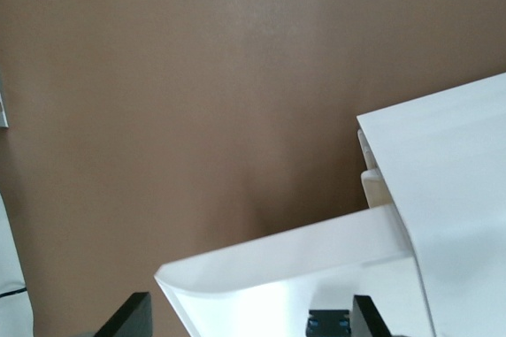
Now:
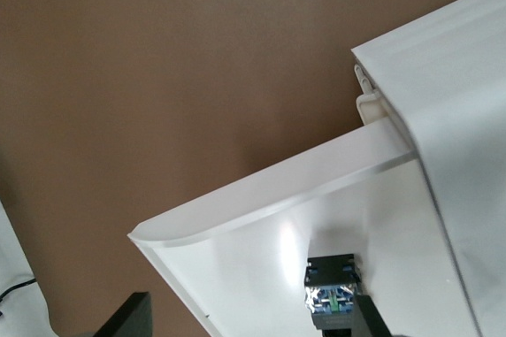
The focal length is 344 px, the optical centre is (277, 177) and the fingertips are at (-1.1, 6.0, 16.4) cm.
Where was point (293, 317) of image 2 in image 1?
out of view
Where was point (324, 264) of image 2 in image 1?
[323, 317]
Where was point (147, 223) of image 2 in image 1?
[170, 267]
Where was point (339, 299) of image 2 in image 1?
out of view
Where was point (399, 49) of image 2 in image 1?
[401, 134]
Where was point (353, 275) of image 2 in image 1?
[348, 330]
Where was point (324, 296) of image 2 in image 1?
out of view
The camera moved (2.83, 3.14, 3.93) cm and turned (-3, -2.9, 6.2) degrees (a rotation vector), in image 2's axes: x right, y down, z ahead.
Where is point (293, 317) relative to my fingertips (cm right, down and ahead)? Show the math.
Match in image 1: out of view, so can't triangulate
Depth: about 26.9 cm
Right of the camera = (x - centre x) * depth / focal length = (293 - 277) * 26.9 / 344 = 1.3 cm
Down from the camera = (y - centre y) * depth / focal length = (317 - 177) * 26.9 / 344 = 10.9 cm
From the fingertips = (right, down, depth) - fingertips = (1.3, 10.9, 26.9) - (-1.1, 6.0, 16.4) = (2.4, 4.9, 10.5) cm
If I closed now, would that point be between the fingertips? no
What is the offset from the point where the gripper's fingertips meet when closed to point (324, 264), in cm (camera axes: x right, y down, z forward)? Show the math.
Match in image 1: (323, 317)
Lens distortion: small
Corrected for the turn = (323, 317) rotated by (3, 2.9, -6.2) degrees = (354, 291)
Disparity in x = 354 - 324 = 30 px
Pixels from centre = 354 - 277 = 77 px
Depth = (focal length * move right - pixels from centre * move ahead) / disparity = (344 * 2.83 - 77 * 3.93) / 30 = (973.52 - 302.61) / 30 = 670.91 / 30 = 22.4 cm
Right of the camera = (x - centre x) * depth / focal length = (324 - 277) * 22.4 / 344 = 3.1 cm
Down from the camera = (y - centre y) * depth / focal length = (264 - 177) * 22.4 / 344 = 5.7 cm
From the fingertips = (right, down, depth) - fingertips = (3.1, 5.7, 22.4) - (-1.1, 6.0, 16.4) = (4.2, -0.3, 6.0) cm
If I closed now, would that point be between the fingertips? no
